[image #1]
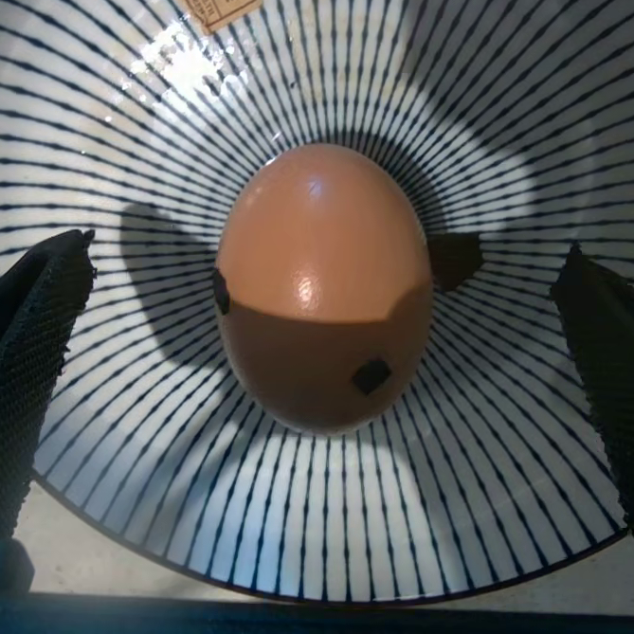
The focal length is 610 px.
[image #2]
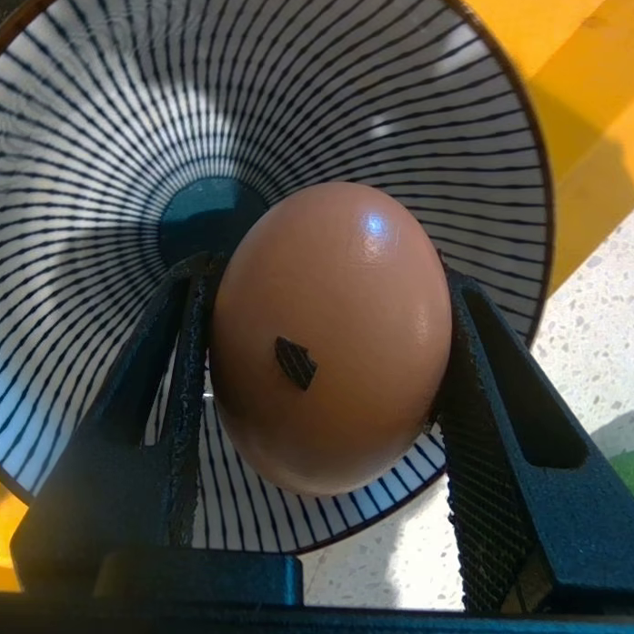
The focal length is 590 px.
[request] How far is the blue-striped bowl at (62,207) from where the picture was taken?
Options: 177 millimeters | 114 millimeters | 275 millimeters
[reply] 114 millimeters
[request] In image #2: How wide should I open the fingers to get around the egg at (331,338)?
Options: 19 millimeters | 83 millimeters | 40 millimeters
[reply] 40 millimeters
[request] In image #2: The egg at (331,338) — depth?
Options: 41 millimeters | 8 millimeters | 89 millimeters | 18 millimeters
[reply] 89 millimeters
